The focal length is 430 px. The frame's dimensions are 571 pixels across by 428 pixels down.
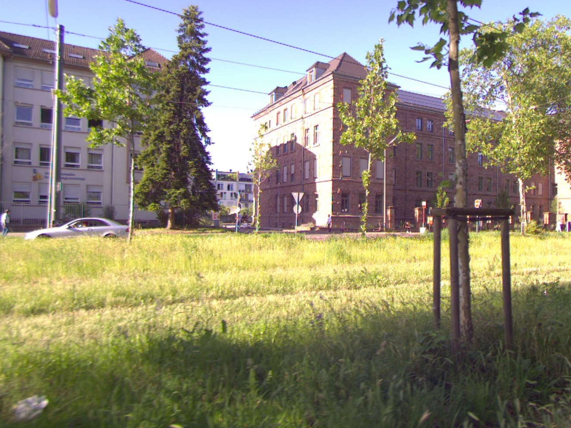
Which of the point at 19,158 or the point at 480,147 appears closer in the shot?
the point at 480,147

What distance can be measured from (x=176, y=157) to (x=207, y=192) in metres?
3.69

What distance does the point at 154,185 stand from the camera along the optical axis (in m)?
37.2

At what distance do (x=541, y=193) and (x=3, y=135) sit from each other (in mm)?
75842

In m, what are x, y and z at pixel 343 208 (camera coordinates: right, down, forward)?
(6.39, -0.64, 46.64)

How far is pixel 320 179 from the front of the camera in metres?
47.8

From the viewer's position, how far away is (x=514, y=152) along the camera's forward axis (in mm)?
21559

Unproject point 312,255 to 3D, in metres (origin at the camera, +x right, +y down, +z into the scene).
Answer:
(0.81, 1.16, 12.34)

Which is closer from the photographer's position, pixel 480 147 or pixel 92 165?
pixel 480 147

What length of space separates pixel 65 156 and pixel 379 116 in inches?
1501

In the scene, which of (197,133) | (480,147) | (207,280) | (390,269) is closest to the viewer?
(207,280)

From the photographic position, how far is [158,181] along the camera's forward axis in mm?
37687

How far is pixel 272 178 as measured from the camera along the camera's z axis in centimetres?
5876

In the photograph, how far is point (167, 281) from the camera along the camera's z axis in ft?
25.2

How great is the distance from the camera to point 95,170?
41082mm

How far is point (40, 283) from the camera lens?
271 inches

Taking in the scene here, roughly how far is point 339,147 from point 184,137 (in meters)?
18.1

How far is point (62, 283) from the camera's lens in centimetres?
747

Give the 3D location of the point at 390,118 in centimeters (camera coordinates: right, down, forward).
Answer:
(446, -388, 1775)

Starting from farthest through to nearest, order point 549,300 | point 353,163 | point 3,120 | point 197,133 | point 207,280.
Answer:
point 353,163 > point 3,120 > point 197,133 > point 207,280 > point 549,300

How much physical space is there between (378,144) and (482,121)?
2271 cm

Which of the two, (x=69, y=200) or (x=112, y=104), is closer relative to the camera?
(x=112, y=104)

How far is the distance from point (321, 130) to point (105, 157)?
21936 mm
